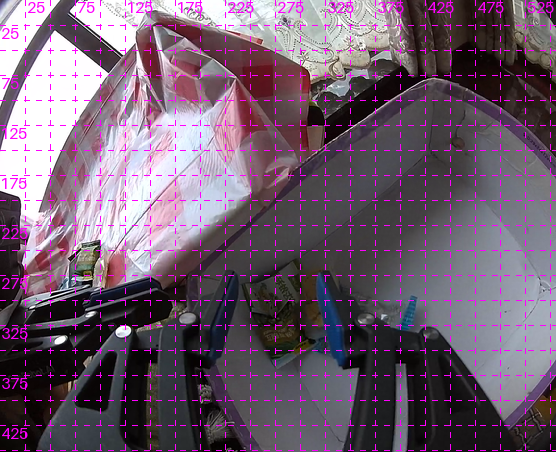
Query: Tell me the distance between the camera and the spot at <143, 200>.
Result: Around 23.0cm.
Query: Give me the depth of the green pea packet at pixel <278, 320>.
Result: I'd estimate 22.0cm.
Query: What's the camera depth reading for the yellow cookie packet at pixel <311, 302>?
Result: Roughly 22.2cm from the viewpoint.
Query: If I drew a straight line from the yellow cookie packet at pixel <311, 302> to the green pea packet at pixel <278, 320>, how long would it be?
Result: 3.9cm
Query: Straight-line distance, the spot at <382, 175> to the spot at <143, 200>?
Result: I get 27.2cm.
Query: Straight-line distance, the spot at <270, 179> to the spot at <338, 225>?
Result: Looks like 13.0cm.
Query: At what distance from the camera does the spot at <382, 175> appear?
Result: 21.5cm from the camera.
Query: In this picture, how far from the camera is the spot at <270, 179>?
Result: Close to 15.0cm.
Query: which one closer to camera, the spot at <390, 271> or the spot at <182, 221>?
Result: the spot at <182, 221>
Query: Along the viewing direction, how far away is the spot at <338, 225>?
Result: I'd say 25.2cm.
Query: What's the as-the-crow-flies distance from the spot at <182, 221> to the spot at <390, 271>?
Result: The distance is about 20.3cm.
